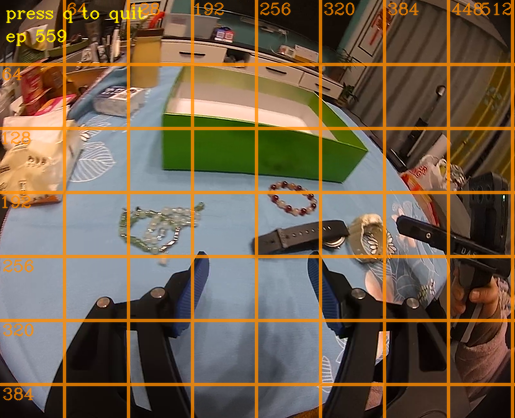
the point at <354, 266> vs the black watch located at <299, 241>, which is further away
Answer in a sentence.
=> Seen from the camera, of the point at <354, 266> and the black watch located at <299, 241> the further one is the point at <354, 266>.
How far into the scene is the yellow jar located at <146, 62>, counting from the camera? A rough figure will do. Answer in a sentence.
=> In camera coordinates, the yellow jar located at <146, 62> has a depth of 28cm.
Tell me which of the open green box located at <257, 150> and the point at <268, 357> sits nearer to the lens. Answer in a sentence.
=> Of the open green box located at <257, 150> and the point at <268, 357>, the one in front from the camera's view is the point at <268, 357>.
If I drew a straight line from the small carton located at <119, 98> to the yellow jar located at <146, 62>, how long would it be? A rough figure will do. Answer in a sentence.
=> A string stretched from the small carton located at <119, 98> to the yellow jar located at <146, 62> would measure 13cm.
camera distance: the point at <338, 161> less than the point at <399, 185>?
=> yes
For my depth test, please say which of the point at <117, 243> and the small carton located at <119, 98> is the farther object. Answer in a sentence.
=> Comparing the small carton located at <119, 98> and the point at <117, 243>, the more distant object is the small carton located at <119, 98>.
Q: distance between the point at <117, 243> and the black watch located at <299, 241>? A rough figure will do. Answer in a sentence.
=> The vector from the point at <117, 243> to the black watch located at <299, 241> has a length of 17cm.
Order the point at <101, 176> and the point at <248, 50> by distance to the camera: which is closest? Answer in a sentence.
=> Comparing the point at <101, 176> and the point at <248, 50>, the smaller distance from the camera belongs to the point at <101, 176>.
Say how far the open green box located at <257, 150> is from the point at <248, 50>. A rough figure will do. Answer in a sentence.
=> Taking depth into account, the open green box located at <257, 150> and the point at <248, 50> are 183cm apart.
